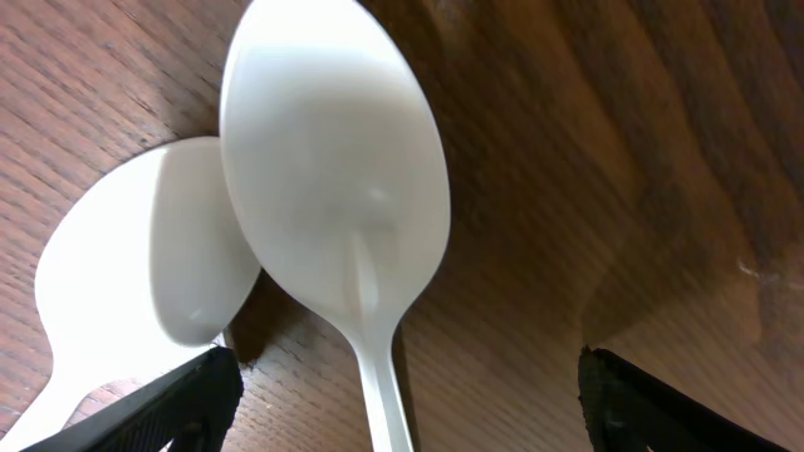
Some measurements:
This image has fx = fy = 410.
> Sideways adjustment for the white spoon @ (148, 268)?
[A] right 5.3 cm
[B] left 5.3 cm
B
